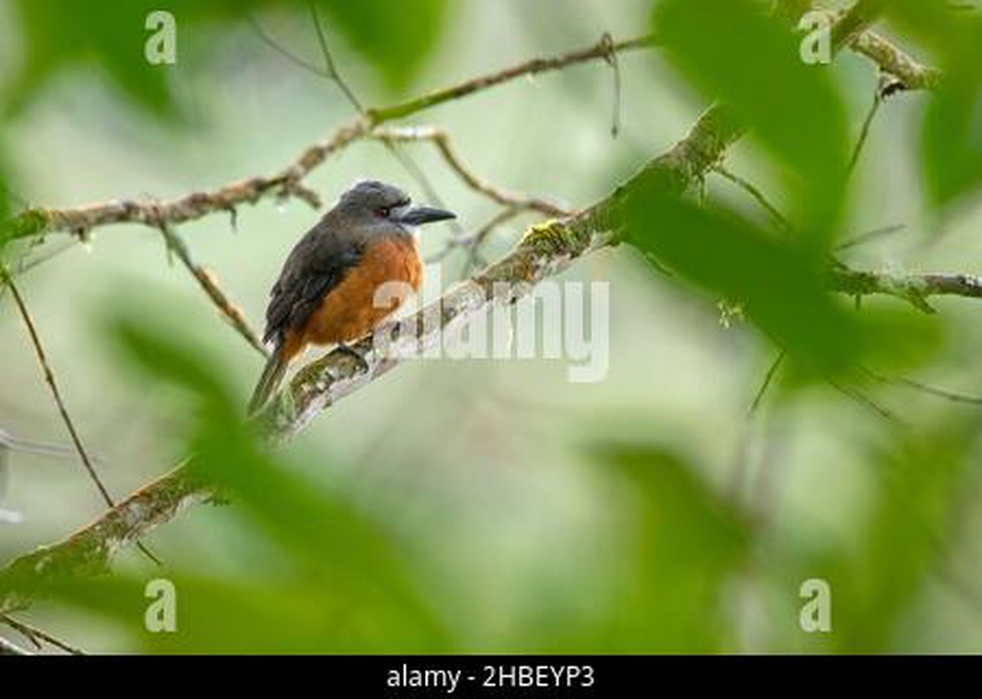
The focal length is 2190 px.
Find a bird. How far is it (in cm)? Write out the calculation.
Location: (343, 276)
Edge pixels: (249, 413), (409, 197)
Apparent span = √((409 - 249)² + (413 - 197)²) = 269 px
Actual span ≈ 16.5 cm
Distance = focal length × actual span / apparent span = 2190 × 16.5 / 269 = 134.3 cm
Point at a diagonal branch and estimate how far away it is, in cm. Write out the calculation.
Location: (468, 171)
Edge pixels: (374, 129), (568, 215)
Apparent span = √((568 - 374)² + (215 - 129)²) = 212 px
Actual span ≈ 13.7 cm
Distance = focal length × actual span / apparent span = 2190 × 13.7 / 212 = 141.5 cm
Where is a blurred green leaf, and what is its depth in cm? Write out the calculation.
Location: (302, 529)
Edge pixels: (118, 324), (406, 652)
Apparent span = √((406 - 118)² + (652 - 324)²) = 436 px
Actual span ≈ 11.2 cm
Distance = focal length × actual span / apparent span = 2190 × 11.2 / 436 = 56.3 cm
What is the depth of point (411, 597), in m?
0.562
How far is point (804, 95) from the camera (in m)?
0.562
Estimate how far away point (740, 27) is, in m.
0.558
